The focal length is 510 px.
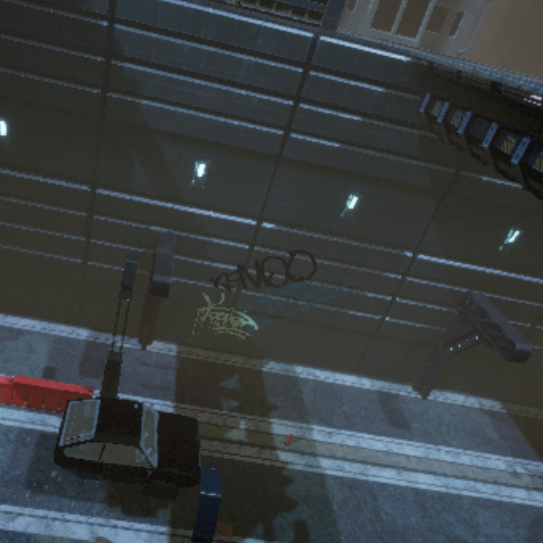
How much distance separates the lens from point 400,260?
20145 mm

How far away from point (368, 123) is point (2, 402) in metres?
14.8

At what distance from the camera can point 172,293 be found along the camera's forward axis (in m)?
19.4

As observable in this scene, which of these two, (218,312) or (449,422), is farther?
(449,422)

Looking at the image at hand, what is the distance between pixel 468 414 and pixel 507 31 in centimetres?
3996

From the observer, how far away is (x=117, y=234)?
18.0m

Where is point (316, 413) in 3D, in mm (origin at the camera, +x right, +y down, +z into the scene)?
(1584, 5481, 19572)

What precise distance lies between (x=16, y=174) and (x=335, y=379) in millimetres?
14802

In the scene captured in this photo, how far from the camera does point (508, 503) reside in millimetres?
18500

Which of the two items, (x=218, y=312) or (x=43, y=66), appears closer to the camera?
(x=43, y=66)

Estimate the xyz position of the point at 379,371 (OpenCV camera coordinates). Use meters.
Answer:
(4.51, 4.47, 22.89)

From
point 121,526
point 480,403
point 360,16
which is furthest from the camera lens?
point 360,16

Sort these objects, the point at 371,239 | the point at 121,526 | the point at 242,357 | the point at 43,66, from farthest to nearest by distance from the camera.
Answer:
the point at 242,357 → the point at 371,239 → the point at 43,66 → the point at 121,526

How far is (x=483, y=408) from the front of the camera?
23439 millimetres

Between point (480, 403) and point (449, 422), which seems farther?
point (480, 403)

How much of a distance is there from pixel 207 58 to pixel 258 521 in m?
13.8

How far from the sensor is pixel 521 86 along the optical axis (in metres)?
11.7

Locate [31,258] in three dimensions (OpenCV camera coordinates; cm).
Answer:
(-899, -47, 1790)

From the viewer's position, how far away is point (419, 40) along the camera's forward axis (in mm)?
30380

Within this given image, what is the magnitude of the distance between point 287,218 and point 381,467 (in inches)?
368

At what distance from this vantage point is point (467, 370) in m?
23.4

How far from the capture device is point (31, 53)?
1499 cm

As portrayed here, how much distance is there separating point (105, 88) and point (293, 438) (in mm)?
13311
